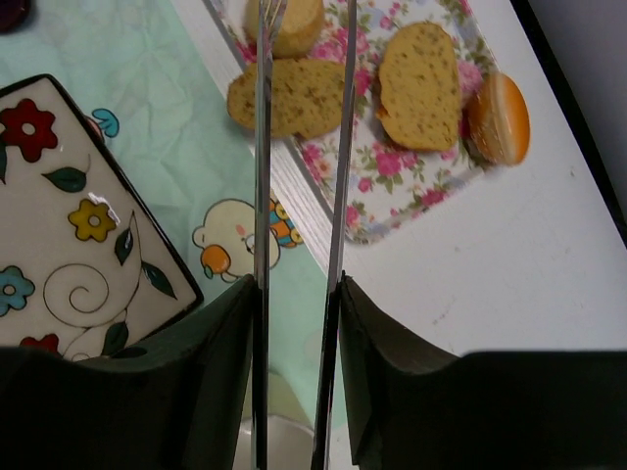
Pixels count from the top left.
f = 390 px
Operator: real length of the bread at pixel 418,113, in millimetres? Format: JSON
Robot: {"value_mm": 111}
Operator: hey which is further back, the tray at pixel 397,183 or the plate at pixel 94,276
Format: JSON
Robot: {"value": "tray"}
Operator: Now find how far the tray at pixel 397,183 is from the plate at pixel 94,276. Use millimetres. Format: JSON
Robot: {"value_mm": 271}
